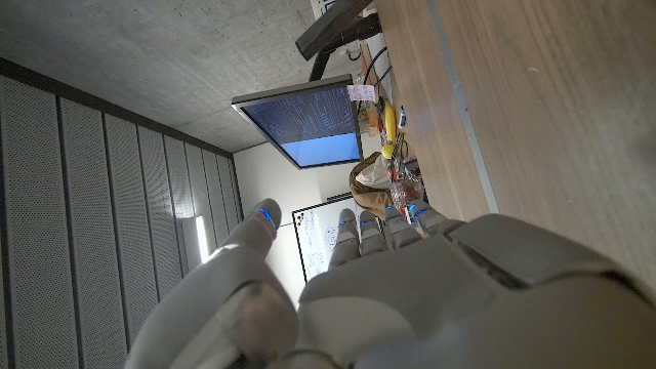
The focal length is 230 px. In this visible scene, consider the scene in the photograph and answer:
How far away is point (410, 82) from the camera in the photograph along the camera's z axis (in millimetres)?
423

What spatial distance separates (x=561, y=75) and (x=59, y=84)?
75.97 inches

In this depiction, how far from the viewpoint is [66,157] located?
3.763ft

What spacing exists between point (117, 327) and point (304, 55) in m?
1.649

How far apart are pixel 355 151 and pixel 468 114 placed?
33.72 inches

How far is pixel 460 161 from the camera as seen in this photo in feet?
0.956

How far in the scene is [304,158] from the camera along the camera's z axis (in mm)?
1139

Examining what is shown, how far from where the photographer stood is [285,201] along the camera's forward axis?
236.7cm

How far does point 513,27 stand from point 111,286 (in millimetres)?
1737

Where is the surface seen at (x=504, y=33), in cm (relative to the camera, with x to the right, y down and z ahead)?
(12.9, -11.0, 16.7)

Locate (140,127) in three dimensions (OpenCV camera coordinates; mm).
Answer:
(-1292, -431, 1560)

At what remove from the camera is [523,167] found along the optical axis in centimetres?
18.2

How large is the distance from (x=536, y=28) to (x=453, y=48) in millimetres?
115

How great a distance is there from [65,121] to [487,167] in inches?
71.87

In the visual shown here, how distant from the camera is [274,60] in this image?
1426mm

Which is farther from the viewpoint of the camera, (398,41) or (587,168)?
(398,41)

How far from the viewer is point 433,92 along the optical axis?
32.9cm

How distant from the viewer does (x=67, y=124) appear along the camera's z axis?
1.181 metres

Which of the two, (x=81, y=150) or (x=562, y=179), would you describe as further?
(x=81, y=150)

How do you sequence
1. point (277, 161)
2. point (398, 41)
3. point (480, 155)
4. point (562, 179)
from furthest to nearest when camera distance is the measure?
point (277, 161) > point (398, 41) > point (480, 155) > point (562, 179)

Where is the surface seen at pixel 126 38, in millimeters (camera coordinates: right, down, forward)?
(-957, -684, 1074)

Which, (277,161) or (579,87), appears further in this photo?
(277,161)

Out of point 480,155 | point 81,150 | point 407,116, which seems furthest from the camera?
point 81,150
